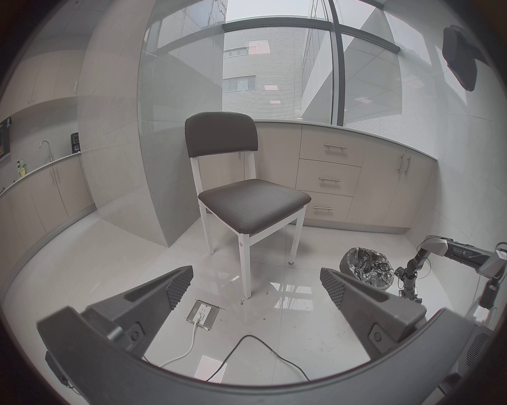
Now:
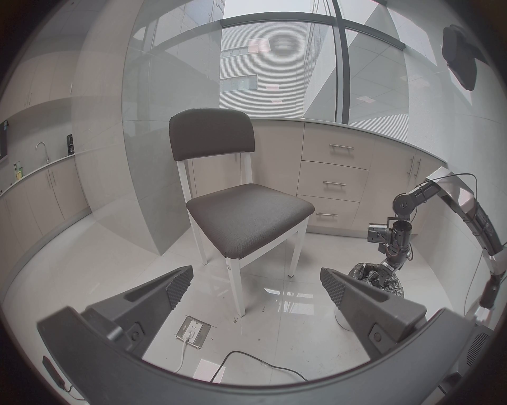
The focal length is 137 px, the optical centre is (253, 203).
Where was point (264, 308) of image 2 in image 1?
[268, 291]
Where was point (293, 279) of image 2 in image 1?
[293, 265]
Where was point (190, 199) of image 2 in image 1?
[202, 191]
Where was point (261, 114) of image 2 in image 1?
[261, 115]
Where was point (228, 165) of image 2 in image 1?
[232, 163]
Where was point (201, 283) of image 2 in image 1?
[209, 270]
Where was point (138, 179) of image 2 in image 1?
[150, 174]
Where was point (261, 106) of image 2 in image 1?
[262, 108]
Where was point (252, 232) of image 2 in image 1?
[260, 214]
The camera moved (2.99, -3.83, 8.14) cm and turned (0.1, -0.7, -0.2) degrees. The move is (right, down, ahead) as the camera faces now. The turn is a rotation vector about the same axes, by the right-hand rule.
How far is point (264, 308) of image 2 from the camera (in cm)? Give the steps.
Same point in image 1: (268, 291)
Lens distortion: too large to triangulate
Depth ≈ 53.1 cm
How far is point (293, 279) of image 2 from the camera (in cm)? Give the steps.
Same point in image 1: (293, 265)
Lens distortion: too large to triangulate
Depth ≈ 67.5 cm
